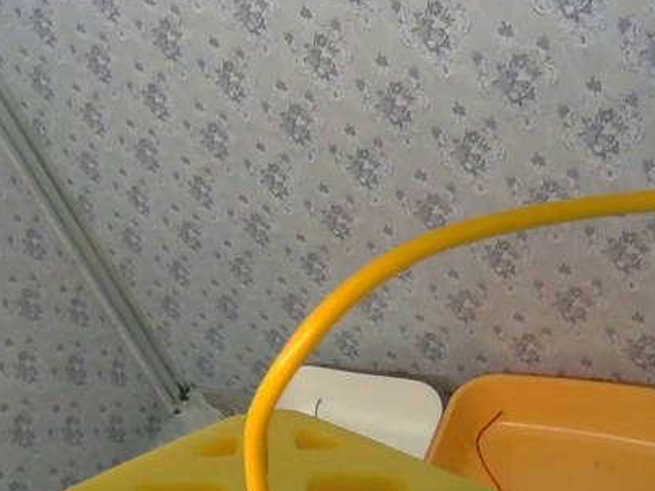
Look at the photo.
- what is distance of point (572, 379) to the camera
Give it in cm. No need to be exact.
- approximately 76 centimeters
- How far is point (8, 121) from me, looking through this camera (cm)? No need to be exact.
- approximately 83 centimeters
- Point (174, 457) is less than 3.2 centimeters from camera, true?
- no
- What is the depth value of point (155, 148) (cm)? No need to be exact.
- approximately 79 centimeters
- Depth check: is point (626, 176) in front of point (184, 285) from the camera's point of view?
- yes
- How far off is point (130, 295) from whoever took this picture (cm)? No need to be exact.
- approximately 100 centimeters
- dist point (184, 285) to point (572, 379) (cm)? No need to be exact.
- approximately 53 centimeters
